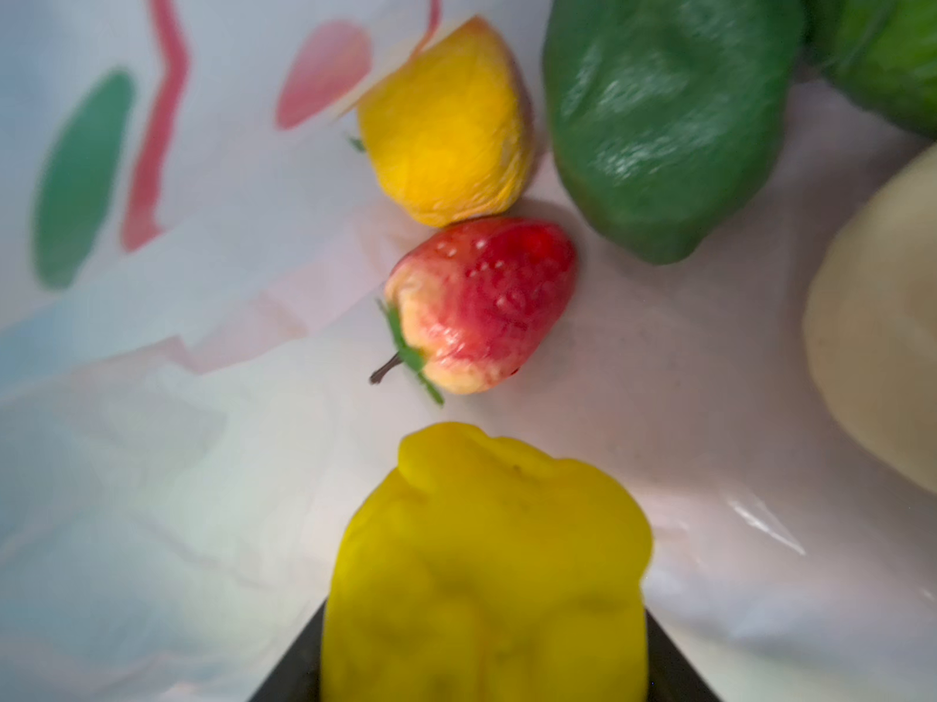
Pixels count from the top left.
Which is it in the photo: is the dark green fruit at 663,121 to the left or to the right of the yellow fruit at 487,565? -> Right
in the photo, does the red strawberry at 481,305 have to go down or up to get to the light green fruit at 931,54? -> Up
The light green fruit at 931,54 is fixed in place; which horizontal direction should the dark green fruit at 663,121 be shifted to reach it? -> Right
